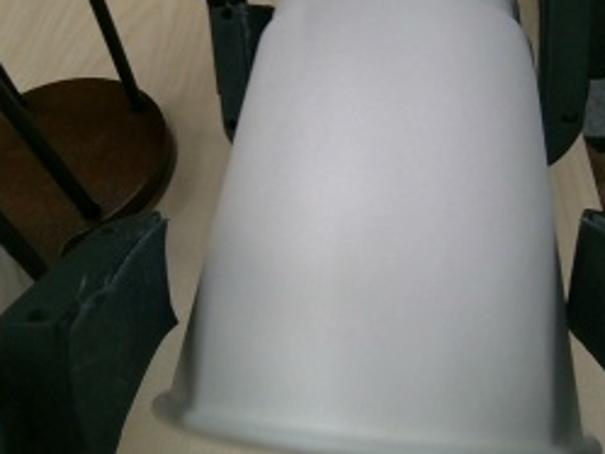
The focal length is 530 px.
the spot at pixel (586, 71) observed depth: 4.1 inches.
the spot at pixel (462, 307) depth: 3.0 inches.
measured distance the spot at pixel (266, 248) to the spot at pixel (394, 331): 1.0 inches.
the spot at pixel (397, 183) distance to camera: 3.2 inches.
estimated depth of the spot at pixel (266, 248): 3.3 inches.
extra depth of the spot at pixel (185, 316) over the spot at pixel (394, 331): 5.5 inches.
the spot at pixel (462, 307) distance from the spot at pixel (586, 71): 2.4 inches.
